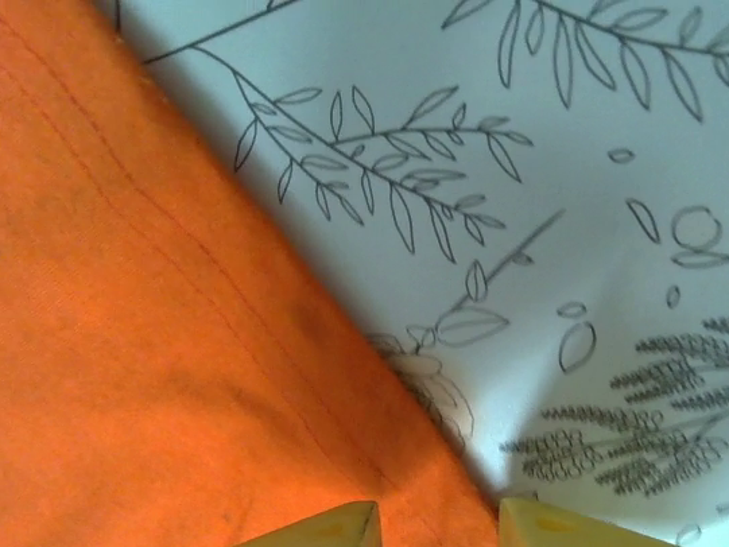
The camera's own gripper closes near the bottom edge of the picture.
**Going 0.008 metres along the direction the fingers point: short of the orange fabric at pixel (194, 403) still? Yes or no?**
yes

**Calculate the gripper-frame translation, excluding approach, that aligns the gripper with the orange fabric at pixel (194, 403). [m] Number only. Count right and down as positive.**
[-0.050, -0.012]

